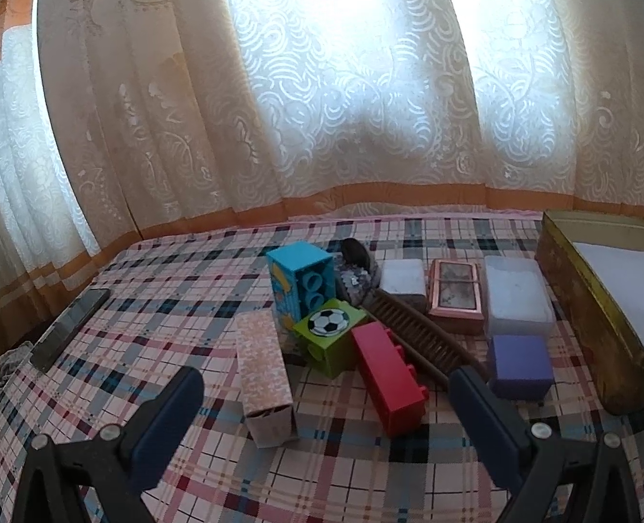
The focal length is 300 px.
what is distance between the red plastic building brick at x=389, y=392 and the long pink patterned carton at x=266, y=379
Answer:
Approximately 2.5 in
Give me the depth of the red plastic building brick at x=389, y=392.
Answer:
Approximately 5.3 in
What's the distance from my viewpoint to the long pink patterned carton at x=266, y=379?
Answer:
Approximately 5.6 in
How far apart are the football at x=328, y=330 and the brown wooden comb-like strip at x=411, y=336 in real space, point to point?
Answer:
Approximately 2.1 in
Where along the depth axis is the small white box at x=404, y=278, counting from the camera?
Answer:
Approximately 9.1 in
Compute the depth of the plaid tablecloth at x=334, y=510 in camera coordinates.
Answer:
Approximately 4.2 in
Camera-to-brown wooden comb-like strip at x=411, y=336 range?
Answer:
Approximately 7.0 in
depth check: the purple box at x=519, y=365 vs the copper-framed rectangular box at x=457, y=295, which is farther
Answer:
The copper-framed rectangular box
